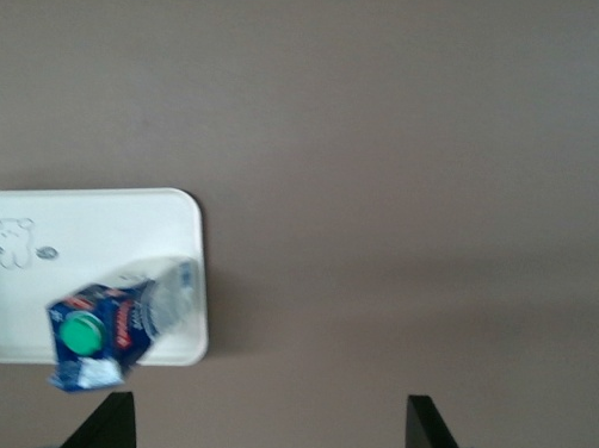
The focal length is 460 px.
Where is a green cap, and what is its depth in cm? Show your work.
Position in the image: (81, 331)
Edge pixels: (68, 318), (98, 349)
Span in pixels = √((98 − 68)² + (349 − 318)²) = 43 px
Physical span ≈ 3.5 cm
Distance = focal length × physical span / span in pixels = 460 × 3.5 / 43 = 37.4 cm
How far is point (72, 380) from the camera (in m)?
0.39
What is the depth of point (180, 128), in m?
0.55
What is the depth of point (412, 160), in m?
0.53
